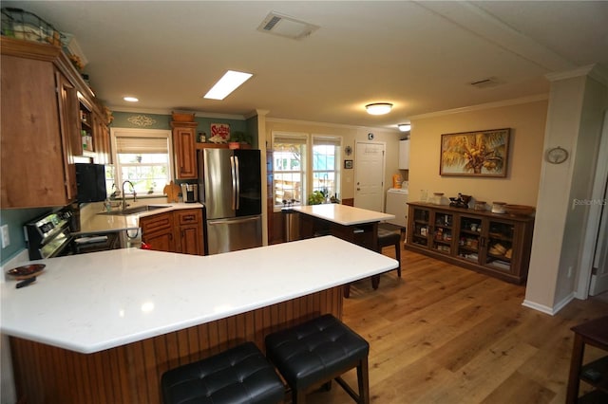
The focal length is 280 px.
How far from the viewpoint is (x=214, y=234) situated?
4355 mm

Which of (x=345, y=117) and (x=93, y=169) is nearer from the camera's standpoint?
(x=93, y=169)

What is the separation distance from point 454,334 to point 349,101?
9.74 ft

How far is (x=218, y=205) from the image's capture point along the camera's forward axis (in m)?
4.33

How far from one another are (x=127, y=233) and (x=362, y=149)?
494cm

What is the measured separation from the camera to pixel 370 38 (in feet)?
6.22

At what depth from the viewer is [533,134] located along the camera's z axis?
11.8 feet

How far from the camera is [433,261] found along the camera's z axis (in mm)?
4285

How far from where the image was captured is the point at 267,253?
183 cm

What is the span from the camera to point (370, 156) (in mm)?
6434

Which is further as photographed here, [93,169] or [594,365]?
[93,169]

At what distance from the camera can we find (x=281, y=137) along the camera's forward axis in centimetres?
533

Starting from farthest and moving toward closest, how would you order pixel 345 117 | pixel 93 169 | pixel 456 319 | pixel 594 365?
pixel 345 117, pixel 456 319, pixel 93 169, pixel 594 365

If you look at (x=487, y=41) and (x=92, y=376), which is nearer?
(x=92, y=376)

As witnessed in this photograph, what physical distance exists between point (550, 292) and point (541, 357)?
898 millimetres

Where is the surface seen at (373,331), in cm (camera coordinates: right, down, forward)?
(64, 118, 252)

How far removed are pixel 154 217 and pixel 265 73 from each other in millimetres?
2429

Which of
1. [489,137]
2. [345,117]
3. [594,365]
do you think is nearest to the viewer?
[594,365]

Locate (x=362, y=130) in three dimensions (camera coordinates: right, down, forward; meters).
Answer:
(1.32, -1.62, 6.24)

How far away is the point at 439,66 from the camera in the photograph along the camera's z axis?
2.44 m

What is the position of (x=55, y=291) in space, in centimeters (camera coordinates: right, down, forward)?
(-115, 41, 128)

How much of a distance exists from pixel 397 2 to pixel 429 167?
3.73 meters

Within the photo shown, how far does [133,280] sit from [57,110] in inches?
38.7
